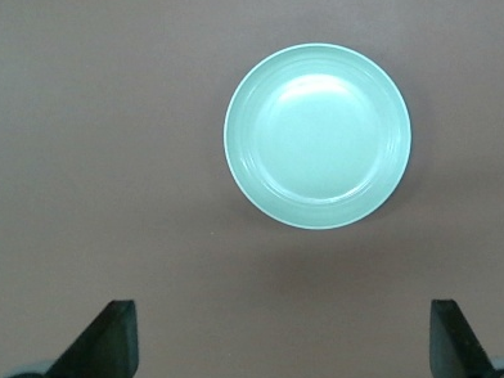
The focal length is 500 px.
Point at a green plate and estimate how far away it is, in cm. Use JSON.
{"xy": [316, 135], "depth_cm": 54.4}
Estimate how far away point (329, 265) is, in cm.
56.1
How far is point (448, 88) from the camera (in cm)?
54.5
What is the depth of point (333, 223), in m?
0.536
